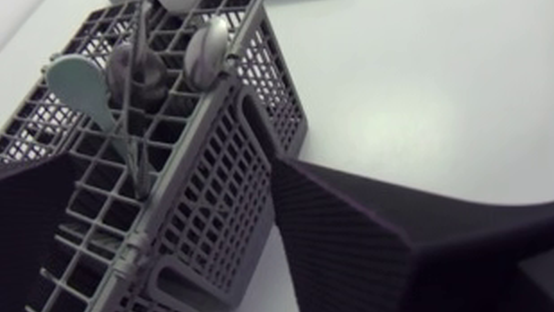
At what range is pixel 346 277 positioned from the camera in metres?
0.059

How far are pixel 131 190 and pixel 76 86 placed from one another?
0.052 metres

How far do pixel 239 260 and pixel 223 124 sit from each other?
0.087m

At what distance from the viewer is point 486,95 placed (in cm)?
27.0

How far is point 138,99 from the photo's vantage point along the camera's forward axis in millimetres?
177

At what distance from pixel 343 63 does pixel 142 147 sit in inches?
8.37

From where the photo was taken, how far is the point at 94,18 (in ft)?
0.874

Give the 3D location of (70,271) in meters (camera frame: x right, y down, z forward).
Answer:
(-0.079, 0.051, 0.145)

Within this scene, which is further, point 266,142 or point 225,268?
point 266,142

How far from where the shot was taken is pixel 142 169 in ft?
0.520

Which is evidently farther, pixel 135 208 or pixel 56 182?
pixel 135 208

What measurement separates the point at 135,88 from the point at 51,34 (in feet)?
1.644

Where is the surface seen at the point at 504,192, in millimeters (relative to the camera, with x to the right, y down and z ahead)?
(144, 31, 229)

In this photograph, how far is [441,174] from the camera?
0.252 metres

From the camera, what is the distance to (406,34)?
0.326 metres

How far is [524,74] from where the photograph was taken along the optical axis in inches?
10.46

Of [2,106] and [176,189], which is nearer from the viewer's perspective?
[176,189]
